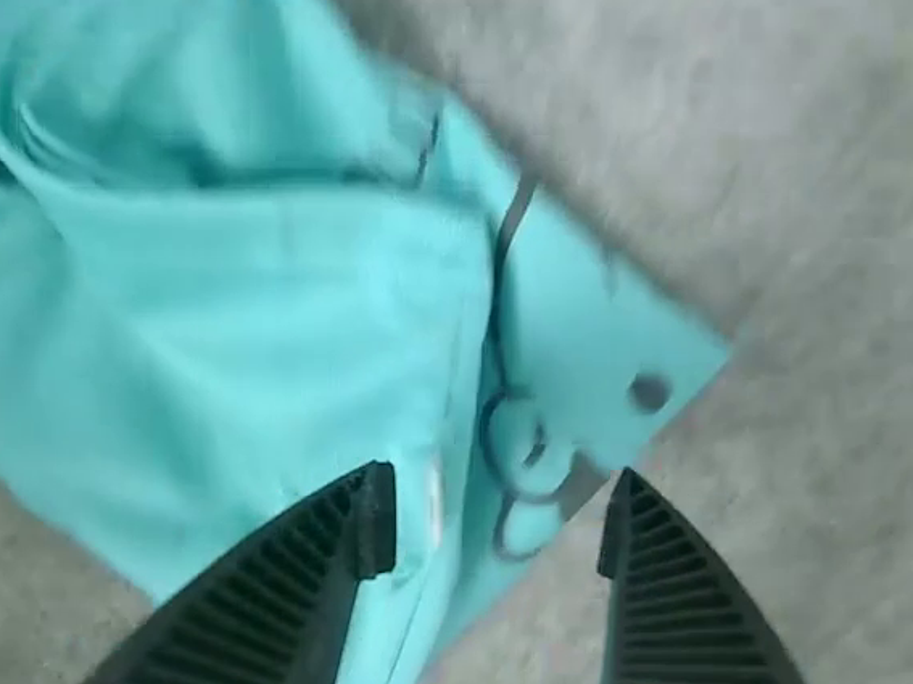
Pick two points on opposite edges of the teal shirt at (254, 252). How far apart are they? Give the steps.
True size ≈ 13.4 cm
Opposite edges: (44, 517), (403, 66)
Size in the image = √((403 - 44)² + (517 - 66)²) = 576 px
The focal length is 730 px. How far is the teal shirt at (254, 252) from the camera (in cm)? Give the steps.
Depth = focal length × true size / size in the image = 730 × 13.4 / 576 = 17.0 cm
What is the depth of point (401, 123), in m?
0.150
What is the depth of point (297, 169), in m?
0.151
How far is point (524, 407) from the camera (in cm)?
17.2
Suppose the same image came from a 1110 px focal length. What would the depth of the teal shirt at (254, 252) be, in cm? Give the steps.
Depth = focal length × true size / size in the image = 1110 × 13.4 / 576 = 25.8 cm
